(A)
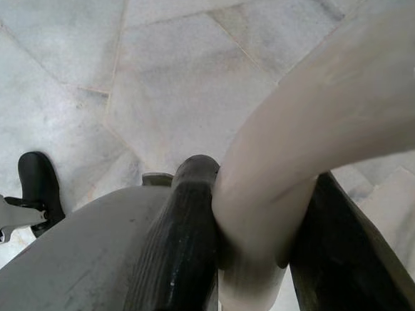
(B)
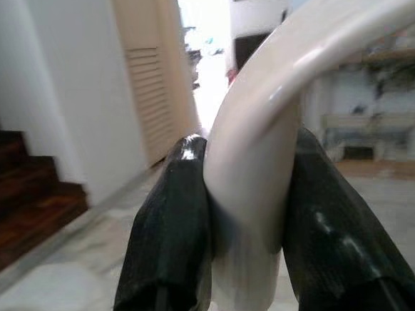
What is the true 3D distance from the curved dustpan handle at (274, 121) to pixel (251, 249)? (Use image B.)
roughly 3.5 cm
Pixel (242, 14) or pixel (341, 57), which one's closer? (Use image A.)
pixel (341, 57)
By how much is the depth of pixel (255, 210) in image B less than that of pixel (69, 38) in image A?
51.7 cm
